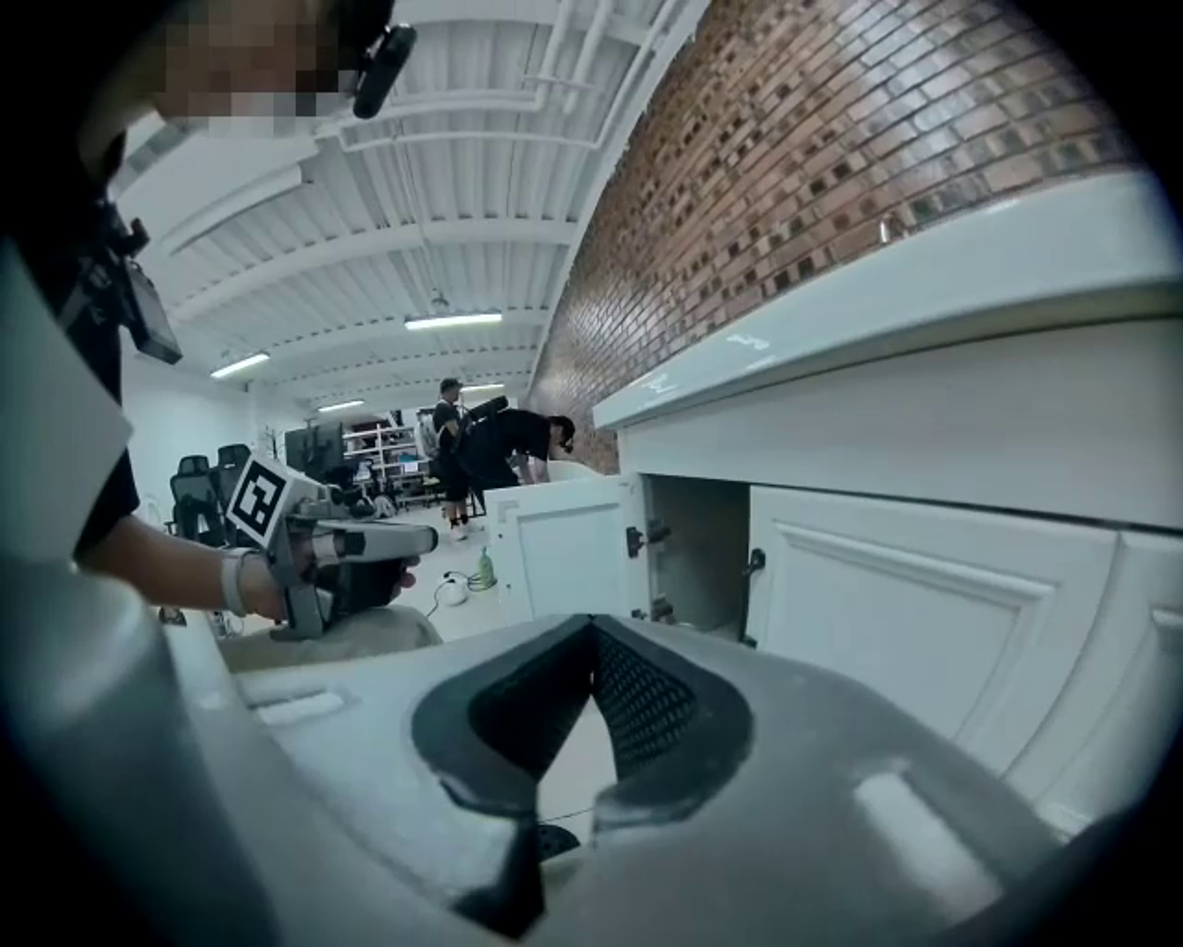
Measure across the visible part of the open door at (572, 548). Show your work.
True size ≈ 29.1 cm
Opposite edges: (489, 554), (644, 544)
Size in pixels = √((644 − 489)² + (554 − 544)²) = 155 px
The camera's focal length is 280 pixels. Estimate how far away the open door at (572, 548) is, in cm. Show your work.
Depth = focal length × true size ÷ size in pixels = 280 × 29.1 ÷ 155 = 52.6 cm
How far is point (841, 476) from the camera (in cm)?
17.3
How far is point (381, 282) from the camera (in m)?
2.26
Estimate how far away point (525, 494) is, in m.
0.48
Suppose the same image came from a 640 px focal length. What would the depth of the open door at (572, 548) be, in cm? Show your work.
Depth = focal length × true size ÷ size in pixels = 640 × 29.1 ÷ 155 = 120.2 cm
